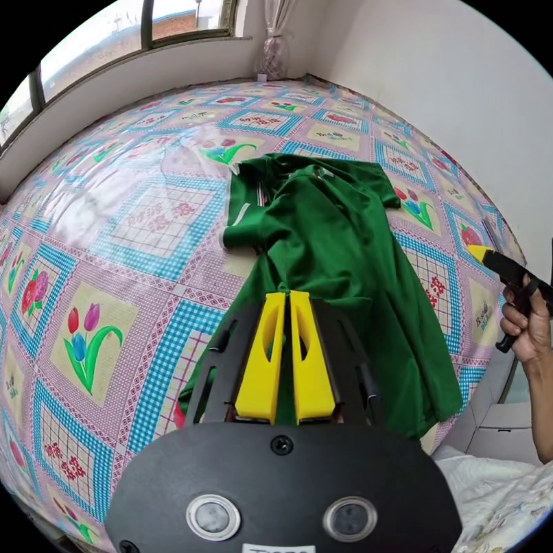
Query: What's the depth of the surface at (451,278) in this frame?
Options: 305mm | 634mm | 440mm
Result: 305mm
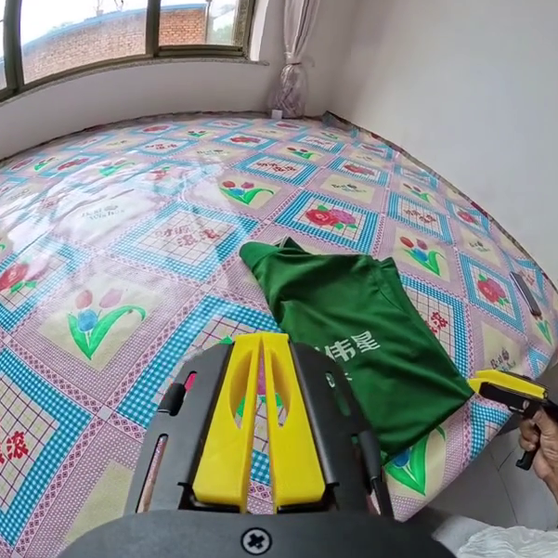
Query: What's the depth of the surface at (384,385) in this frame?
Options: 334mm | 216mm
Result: 334mm
